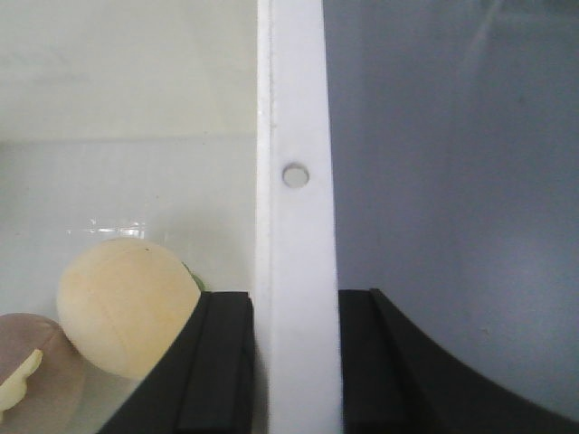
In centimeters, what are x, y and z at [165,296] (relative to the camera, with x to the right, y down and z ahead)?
(-7.1, 5.4, 25.8)

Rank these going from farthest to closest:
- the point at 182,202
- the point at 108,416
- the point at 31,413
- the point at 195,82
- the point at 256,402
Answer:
1. the point at 182,202
2. the point at 108,416
3. the point at 195,82
4. the point at 31,413
5. the point at 256,402

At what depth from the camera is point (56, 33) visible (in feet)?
0.79

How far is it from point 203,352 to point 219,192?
1.273 ft

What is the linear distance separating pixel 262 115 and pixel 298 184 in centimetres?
2.2

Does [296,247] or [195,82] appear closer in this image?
[296,247]

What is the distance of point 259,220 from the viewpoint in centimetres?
10.1

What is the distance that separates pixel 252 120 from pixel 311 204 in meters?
0.38

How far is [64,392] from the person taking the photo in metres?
0.23

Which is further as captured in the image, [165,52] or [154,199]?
[154,199]

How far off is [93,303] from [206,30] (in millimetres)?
169

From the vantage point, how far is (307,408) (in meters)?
0.08

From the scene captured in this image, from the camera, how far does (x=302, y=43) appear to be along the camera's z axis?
117mm

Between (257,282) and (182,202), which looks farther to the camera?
(182,202)

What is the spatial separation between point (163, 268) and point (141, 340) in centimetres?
4.1

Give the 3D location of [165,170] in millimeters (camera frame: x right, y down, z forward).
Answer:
(-138, -35, 498)

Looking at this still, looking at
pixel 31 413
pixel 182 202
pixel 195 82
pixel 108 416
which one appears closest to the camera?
pixel 31 413

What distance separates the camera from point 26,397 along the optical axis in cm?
22.8

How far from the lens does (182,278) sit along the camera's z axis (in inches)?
9.89

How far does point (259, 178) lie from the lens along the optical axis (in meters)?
0.11

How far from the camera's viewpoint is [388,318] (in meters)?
0.09

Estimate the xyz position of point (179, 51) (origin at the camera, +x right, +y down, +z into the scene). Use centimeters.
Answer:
(-6.3, -8.6, 25.7)

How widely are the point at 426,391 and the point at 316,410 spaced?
2.0 cm
